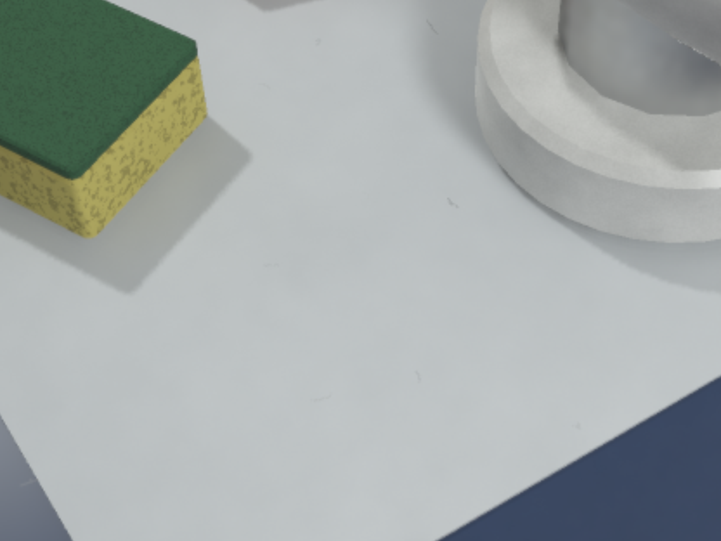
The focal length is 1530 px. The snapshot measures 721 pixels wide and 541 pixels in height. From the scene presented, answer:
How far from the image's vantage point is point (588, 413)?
1.550 feet

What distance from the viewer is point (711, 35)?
1.442 ft

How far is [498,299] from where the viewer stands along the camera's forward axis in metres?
0.500

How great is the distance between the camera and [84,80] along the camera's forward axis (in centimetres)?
51.5

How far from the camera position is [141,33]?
1.731 feet

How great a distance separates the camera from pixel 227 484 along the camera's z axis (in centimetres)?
46.1

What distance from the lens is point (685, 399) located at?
476 millimetres

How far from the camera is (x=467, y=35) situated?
0.575m

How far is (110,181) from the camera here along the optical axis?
0.512 metres
